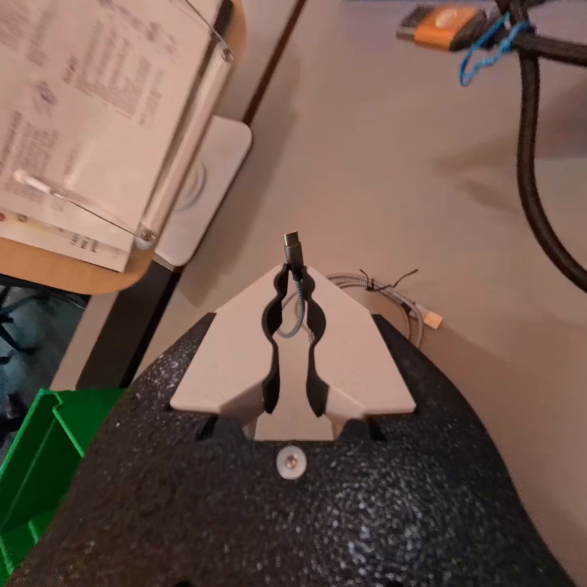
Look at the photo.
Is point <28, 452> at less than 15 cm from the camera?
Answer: no
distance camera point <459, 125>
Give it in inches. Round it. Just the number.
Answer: 10
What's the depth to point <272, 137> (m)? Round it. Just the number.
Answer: 0.33
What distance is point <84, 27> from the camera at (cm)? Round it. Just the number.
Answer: 19
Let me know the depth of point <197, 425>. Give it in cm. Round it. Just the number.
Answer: 6
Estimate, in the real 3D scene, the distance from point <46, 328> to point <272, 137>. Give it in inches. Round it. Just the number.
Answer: 93
